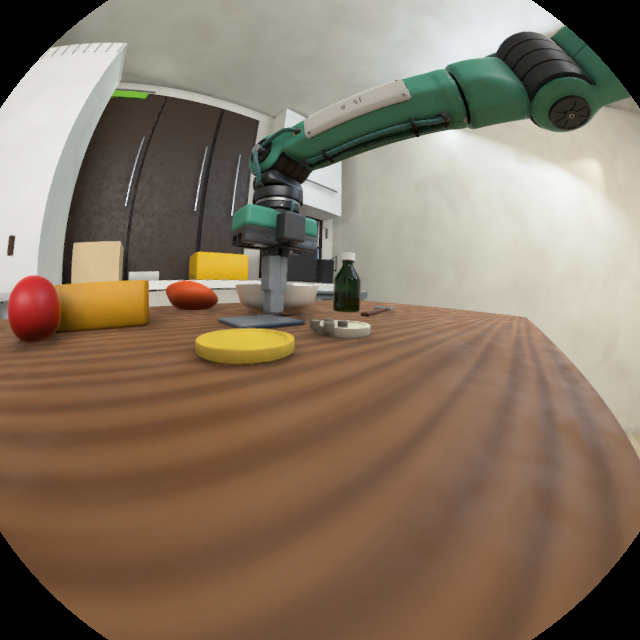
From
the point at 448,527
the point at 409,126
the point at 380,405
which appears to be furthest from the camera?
the point at 409,126

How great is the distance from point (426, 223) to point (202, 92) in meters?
2.411

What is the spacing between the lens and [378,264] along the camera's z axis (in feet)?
7.153

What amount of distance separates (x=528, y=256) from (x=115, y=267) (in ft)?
8.664

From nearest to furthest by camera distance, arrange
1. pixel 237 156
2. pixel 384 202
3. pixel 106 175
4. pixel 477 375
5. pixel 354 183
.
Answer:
pixel 477 375, pixel 106 175, pixel 237 156, pixel 384 202, pixel 354 183

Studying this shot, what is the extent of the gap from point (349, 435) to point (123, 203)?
1.757 meters

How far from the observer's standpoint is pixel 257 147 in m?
0.233

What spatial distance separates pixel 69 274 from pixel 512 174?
320.0 cm

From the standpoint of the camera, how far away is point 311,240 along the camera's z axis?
30.5 centimetres

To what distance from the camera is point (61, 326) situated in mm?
155

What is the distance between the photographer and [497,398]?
0.277 ft

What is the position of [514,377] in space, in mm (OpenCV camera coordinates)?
(123, 36, 106)

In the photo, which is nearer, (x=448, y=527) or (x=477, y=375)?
(x=448, y=527)

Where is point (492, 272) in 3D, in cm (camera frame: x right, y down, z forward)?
(132.3, -36.4, 140.5)

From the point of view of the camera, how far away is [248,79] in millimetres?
1122

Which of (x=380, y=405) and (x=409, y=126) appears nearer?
(x=380, y=405)

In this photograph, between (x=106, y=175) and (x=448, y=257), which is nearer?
(x=106, y=175)

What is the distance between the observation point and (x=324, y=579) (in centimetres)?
2.1

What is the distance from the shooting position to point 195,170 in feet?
4.164

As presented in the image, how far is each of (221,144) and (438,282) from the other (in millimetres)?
2117

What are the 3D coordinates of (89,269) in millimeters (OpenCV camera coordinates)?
(-1196, -262, 752)

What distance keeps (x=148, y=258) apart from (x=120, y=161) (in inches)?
30.10

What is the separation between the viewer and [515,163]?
3.485ft
